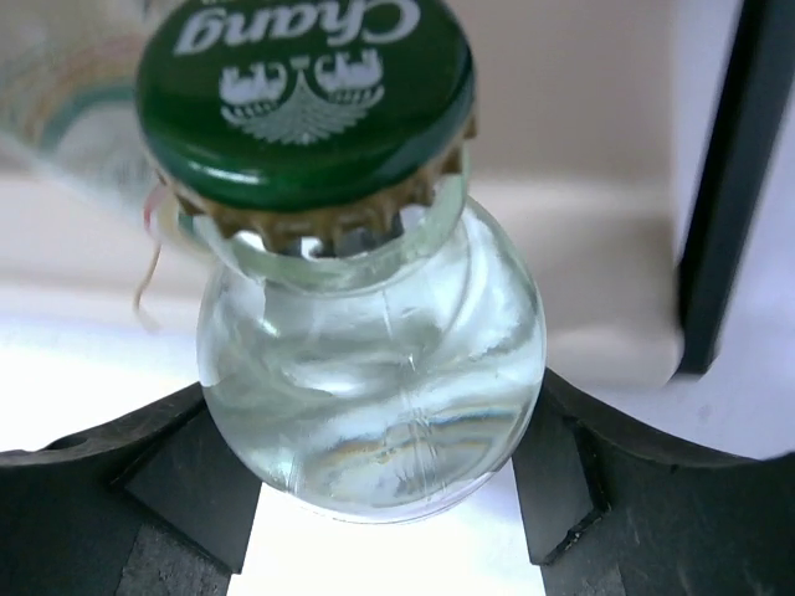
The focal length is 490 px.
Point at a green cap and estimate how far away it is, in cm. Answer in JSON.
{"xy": [282, 106], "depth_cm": 5.7}
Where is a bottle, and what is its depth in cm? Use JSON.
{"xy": [370, 348], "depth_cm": 8.3}
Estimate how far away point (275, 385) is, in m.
0.09
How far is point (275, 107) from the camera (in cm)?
5.7
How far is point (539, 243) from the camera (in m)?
0.19
